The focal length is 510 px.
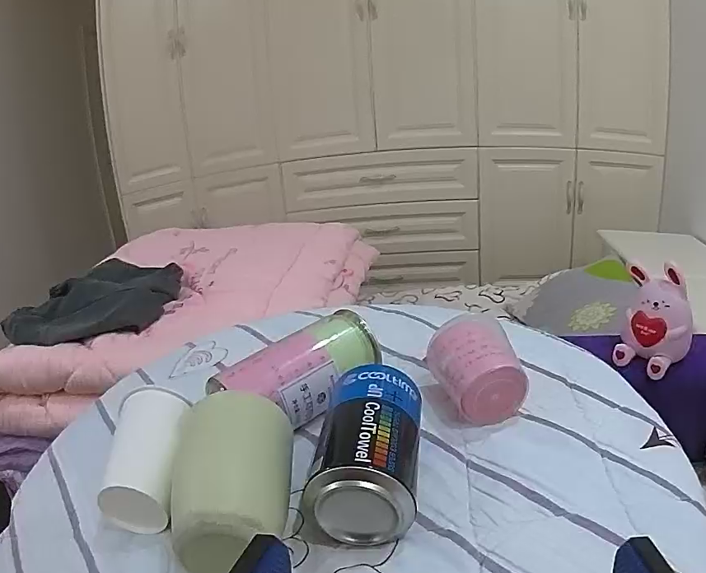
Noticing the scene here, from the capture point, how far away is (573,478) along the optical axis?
0.289 metres

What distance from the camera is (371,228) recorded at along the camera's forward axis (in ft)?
6.934

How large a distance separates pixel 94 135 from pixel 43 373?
2991mm

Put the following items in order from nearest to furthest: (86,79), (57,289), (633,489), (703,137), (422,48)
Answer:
(633,489)
(57,289)
(703,137)
(422,48)
(86,79)

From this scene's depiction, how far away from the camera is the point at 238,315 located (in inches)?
42.89

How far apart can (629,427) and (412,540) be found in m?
0.190

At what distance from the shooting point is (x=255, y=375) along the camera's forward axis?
1.176ft

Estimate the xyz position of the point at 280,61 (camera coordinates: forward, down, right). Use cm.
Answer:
(190.0, -91.6, -31.9)

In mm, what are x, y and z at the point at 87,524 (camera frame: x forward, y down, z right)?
(313, 158, -207)

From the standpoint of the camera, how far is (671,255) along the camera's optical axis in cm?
139.5

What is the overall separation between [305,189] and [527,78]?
983 millimetres

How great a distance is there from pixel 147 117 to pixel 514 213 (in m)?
1.623

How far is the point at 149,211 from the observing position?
2202 mm

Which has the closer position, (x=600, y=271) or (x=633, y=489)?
(x=633, y=489)

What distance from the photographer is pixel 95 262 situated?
3.382m

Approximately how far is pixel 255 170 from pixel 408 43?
78.7 centimetres

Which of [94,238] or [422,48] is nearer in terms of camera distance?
[422,48]

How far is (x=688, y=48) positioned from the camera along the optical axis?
1.483m

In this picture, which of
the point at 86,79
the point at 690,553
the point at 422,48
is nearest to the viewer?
the point at 690,553

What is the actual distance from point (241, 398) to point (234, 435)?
0.105ft

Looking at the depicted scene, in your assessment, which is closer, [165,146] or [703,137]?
[703,137]

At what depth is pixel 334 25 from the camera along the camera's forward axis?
5.980 ft

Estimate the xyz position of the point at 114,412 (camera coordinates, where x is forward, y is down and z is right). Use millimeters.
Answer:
(452, 108, -238)
